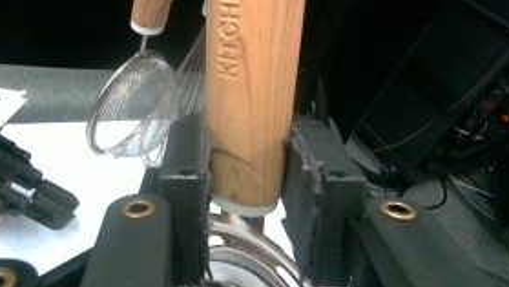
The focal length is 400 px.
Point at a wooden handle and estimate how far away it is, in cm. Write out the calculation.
Location: (256, 48)
Edges: (207, 60), (299, 64)
Size in the image = sqrt((299 - 207)^2 + (64 - 60)^2) = 92 px
True size ≈ 2.1 cm
Depth = focal length * true size / size in the image = 400 * 2.1 / 92 = 9.1 cm
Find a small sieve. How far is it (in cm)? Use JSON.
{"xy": [130, 106], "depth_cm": 21.1}
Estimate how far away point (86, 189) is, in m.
0.449
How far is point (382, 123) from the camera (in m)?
1.607
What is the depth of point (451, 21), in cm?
132.7
